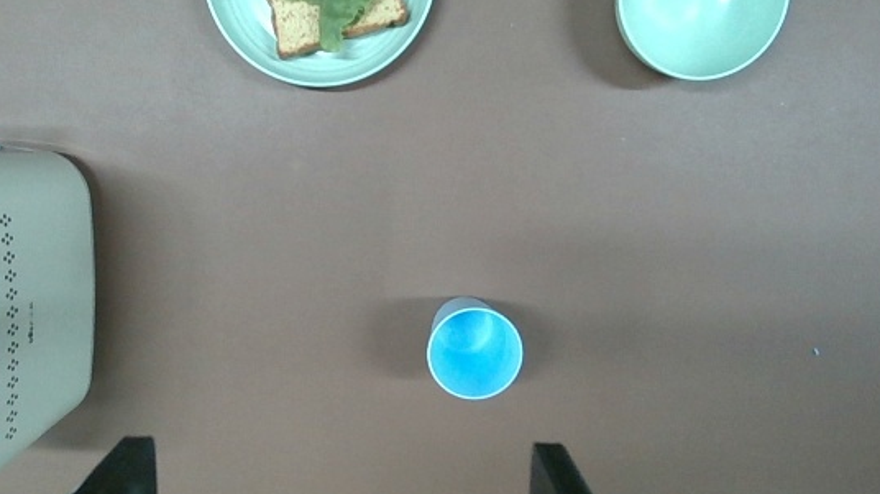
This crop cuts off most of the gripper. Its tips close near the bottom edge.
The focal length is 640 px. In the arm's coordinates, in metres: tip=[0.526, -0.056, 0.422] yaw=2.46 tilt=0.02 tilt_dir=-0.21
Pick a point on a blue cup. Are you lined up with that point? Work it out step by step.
Blue cup: at (475, 345)
Spot straight below the gripper: (383, 258)
Error right in the image: about 0.084 m
Error up in the image: about -0.081 m
Image right, in the arm's axes = (cos(yaw), sin(yaw)) = (cos(2.46), sin(2.46)) = (-0.777, 0.630)
Image up, in the arm's axes = (-sin(yaw), cos(yaw)) = (-0.630, -0.777)
Move = error right * image right + error up * image up = 0.084 * (-0.777, 0.630) + (-0.081) * (-0.630, -0.777) = (-0.014, 0.116) m
Target = tip + move = (0.526, -0.056) + (-0.014, 0.116) = (0.512, 0.060) m
Distance to move = sqrt((-0.014)^2 + 0.116^2) = 0.117 m
Lined up (within 0.02 m)? 0.117 >= 0.02, so no
